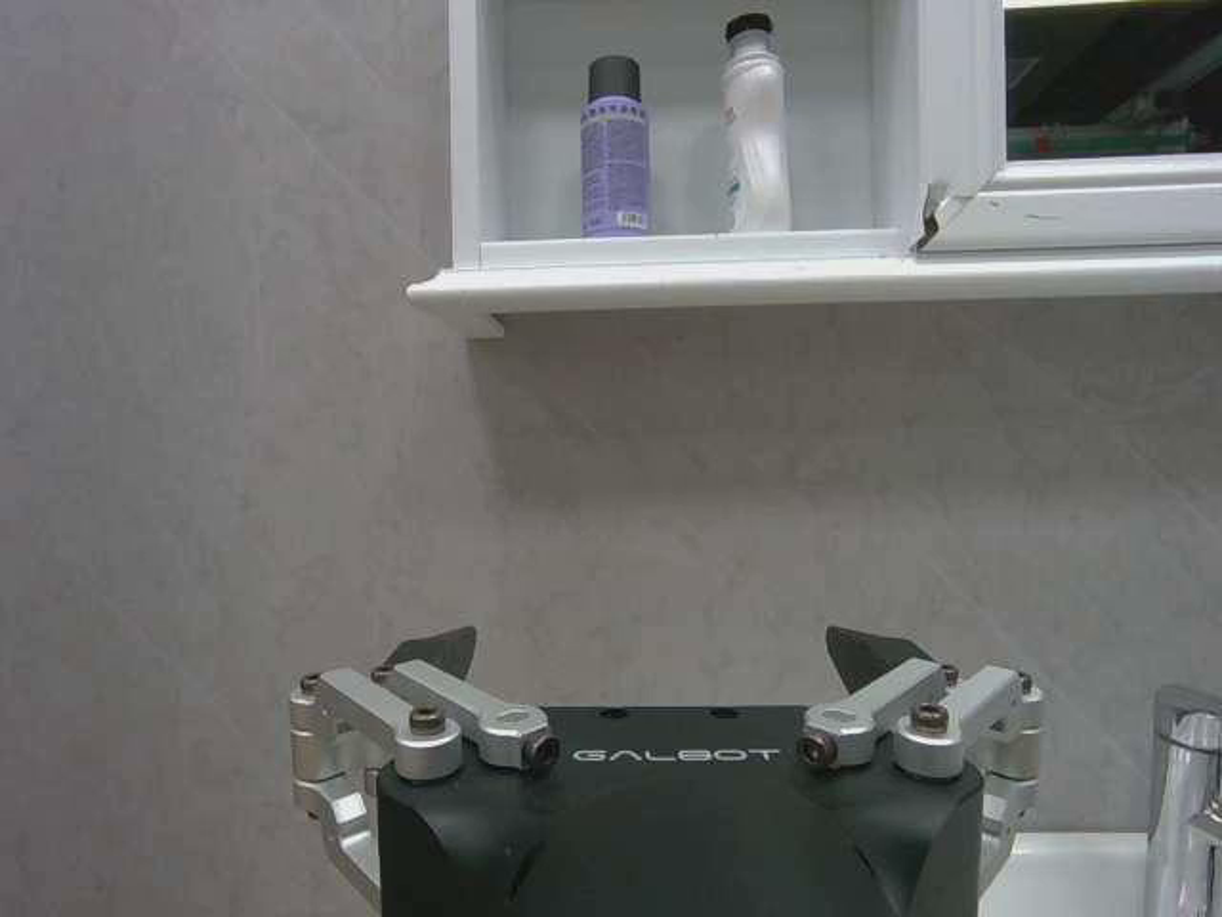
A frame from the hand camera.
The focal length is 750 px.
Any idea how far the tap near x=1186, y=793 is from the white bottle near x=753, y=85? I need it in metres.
Just about 0.506 m.
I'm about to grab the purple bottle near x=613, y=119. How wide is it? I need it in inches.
It measures about 1.6 in.
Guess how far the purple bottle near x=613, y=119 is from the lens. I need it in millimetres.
It's roughly 467 mm from the lens.
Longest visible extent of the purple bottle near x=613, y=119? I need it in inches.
around 4.6 in
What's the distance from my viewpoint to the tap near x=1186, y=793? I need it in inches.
Close to 17.5 in.
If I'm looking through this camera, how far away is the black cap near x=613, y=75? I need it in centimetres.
It's 47.1 cm away.
